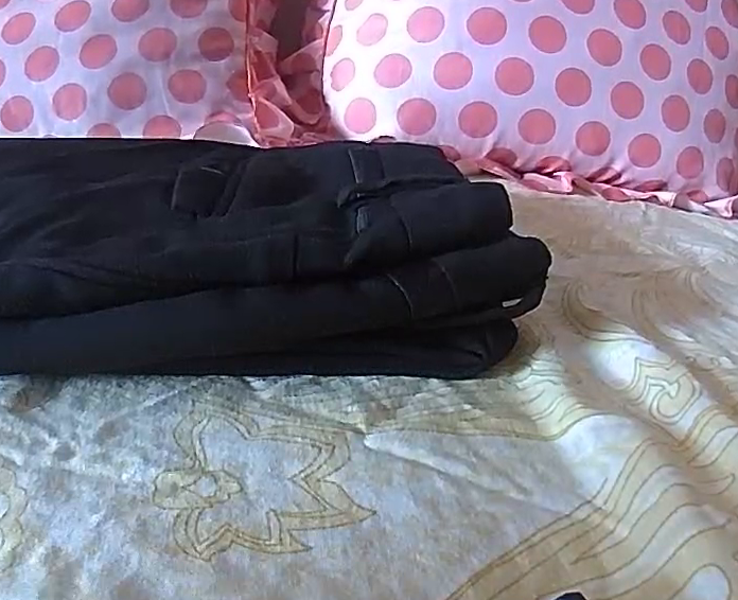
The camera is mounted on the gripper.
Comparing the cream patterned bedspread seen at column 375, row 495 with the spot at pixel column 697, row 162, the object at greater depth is the spot at pixel column 697, row 162.
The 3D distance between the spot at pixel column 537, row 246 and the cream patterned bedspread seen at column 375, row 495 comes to nine centimetres.
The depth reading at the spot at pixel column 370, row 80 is forty-eight centimetres.
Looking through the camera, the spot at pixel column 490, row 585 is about twelve centimetres away.
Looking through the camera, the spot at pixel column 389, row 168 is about twenty-seven centimetres away.
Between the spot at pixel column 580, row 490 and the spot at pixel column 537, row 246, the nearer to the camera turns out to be the spot at pixel column 580, row 490.
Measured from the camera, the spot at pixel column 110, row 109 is forty-five centimetres away.
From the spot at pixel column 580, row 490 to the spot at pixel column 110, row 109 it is forty-three centimetres.
